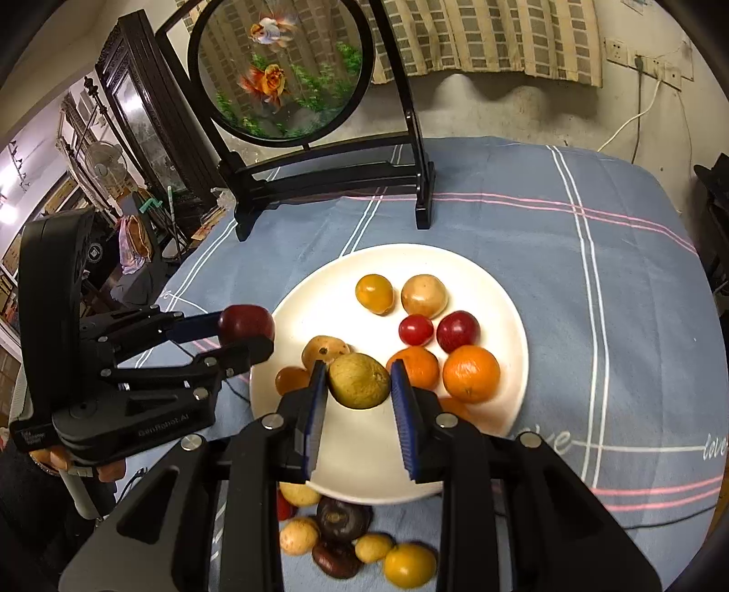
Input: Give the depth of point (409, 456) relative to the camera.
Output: 71 mm
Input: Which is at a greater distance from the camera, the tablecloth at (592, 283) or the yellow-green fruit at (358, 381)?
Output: The tablecloth
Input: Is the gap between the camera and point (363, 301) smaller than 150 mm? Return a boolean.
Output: False
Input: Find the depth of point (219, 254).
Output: 475 mm
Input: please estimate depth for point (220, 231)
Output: 525 mm
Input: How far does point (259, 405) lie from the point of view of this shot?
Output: 237 mm
